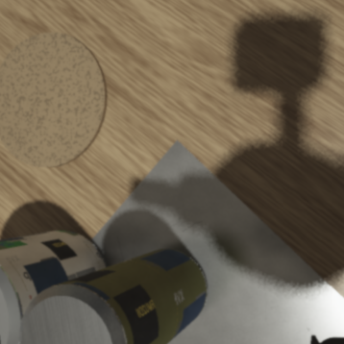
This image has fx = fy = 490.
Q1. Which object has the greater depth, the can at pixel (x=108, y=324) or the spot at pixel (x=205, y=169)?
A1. The spot at pixel (x=205, y=169).

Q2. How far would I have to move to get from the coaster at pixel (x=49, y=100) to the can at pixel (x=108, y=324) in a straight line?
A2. About 20.8 cm.

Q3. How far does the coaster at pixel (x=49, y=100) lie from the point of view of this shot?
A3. About 35.8 cm.

